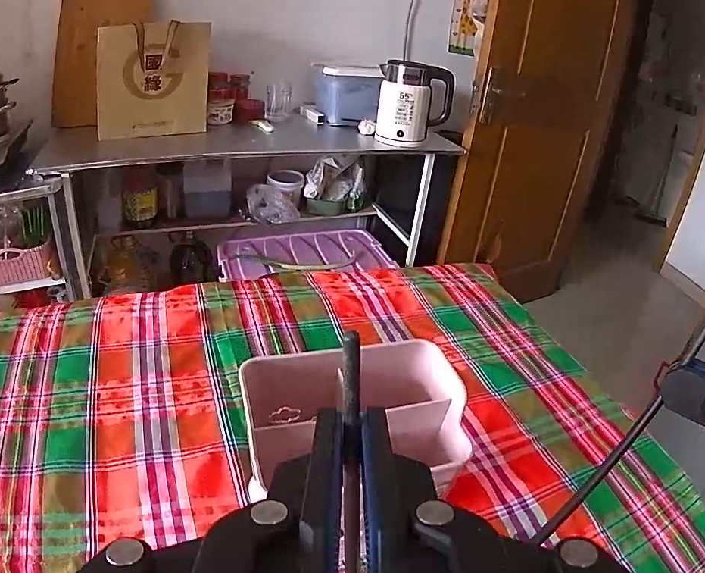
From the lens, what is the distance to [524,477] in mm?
406

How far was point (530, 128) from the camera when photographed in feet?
4.74

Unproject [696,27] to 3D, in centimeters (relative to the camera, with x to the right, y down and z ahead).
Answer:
(242.1, -185.6, 223.1)

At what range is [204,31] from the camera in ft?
3.47

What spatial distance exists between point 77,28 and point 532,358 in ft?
4.81

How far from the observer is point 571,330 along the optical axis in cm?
190.9

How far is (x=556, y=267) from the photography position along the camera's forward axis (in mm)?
2007

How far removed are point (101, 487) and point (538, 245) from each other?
1828mm

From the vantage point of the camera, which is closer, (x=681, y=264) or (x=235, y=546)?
(x=235, y=546)

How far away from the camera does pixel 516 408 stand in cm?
48.9

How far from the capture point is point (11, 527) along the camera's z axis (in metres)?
0.28

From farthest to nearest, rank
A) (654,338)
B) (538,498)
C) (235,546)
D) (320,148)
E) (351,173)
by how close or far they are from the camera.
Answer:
(654,338)
(351,173)
(320,148)
(538,498)
(235,546)

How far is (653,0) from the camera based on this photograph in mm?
2364

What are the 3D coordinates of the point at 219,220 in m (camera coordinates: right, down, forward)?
(-0.435, -0.218, 1.472)

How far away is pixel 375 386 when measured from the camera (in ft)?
1.17

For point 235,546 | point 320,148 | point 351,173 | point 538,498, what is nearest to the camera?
point 235,546

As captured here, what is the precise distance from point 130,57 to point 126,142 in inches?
9.11

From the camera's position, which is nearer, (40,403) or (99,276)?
(40,403)

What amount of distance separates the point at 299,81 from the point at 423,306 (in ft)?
3.78

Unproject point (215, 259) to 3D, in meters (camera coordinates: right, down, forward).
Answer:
(-0.469, -0.093, 1.548)

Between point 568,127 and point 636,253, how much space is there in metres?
1.74

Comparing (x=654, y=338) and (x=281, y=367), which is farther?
(x=654, y=338)

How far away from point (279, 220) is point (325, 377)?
1241 mm
